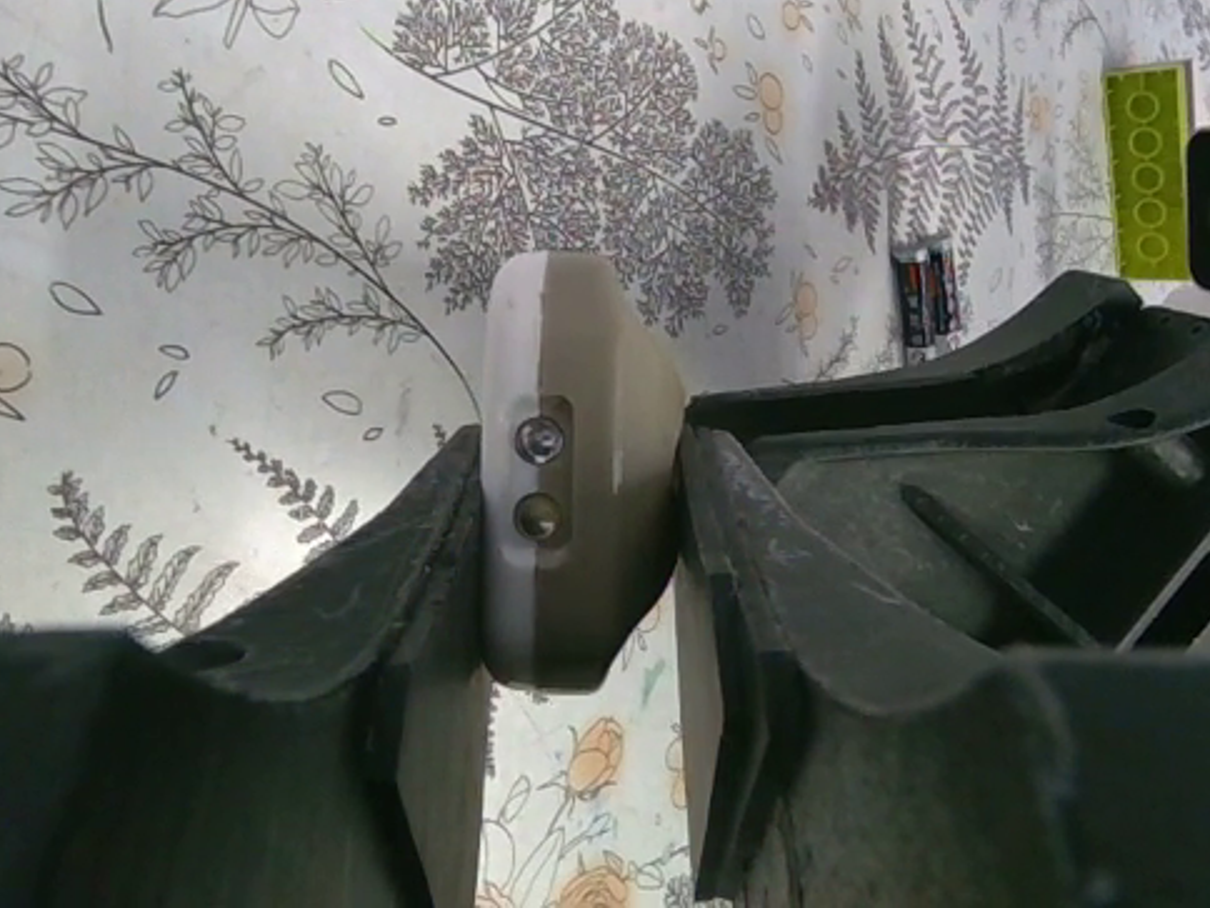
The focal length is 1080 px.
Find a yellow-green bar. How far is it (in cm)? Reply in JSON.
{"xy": [1146, 163], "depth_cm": 47.7}
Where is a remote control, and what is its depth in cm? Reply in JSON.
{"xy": [571, 459], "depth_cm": 11.2}
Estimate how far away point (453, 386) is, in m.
0.219
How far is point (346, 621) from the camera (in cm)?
8.2
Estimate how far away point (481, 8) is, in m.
0.220
